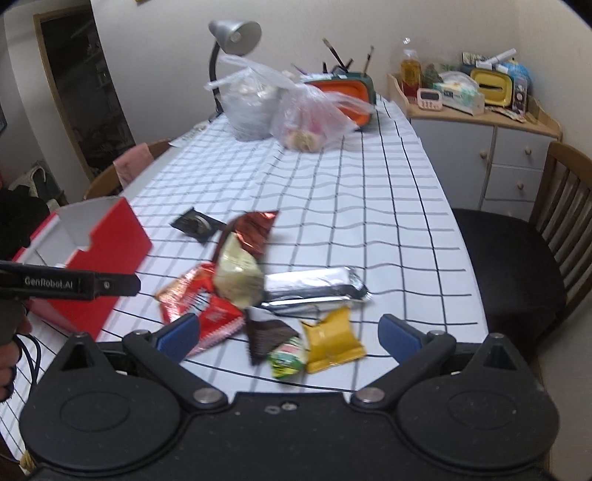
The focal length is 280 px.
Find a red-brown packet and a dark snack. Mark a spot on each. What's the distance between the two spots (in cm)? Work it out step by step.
Red-brown packet: at (192, 293), depth: about 30.1 cm
Dark snack: at (198, 226), depth: about 41.3 cm
Difference in the image plane: about 9.3 cm
Depth difference = 41.3 - 30.1 = 11.2 cm
Total distance = sqrt(difference in the image plane^2 + depth difference^2) = sqrt(9.3^2 + 11.2^2) = 14.6 cm
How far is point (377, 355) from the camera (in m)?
0.24
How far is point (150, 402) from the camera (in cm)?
4.9
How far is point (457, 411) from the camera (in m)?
0.04
